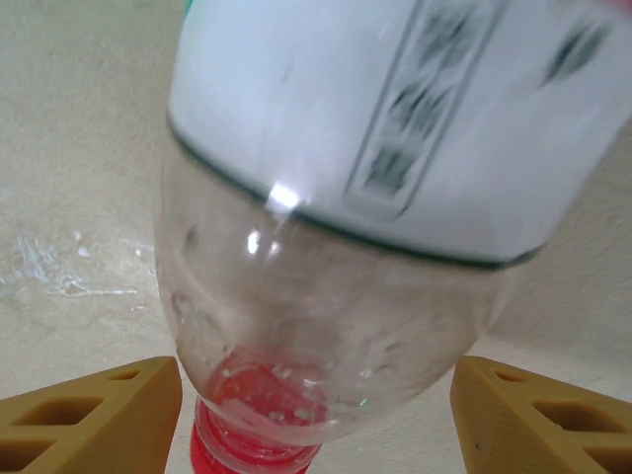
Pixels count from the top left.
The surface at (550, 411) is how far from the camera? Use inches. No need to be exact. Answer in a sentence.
The surface at (550, 411) sits about 3 inches away.
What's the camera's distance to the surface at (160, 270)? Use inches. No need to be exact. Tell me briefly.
Looks like 5 inches.
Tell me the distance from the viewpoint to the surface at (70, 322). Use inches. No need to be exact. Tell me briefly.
Looks like 5 inches.
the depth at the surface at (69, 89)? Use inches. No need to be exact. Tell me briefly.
Somewhere near 4 inches.
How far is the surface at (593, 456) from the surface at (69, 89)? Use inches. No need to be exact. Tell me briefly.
6 inches
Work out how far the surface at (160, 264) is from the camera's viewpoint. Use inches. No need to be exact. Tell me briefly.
Maybe 5 inches.
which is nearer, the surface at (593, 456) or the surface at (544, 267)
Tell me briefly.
the surface at (593, 456)
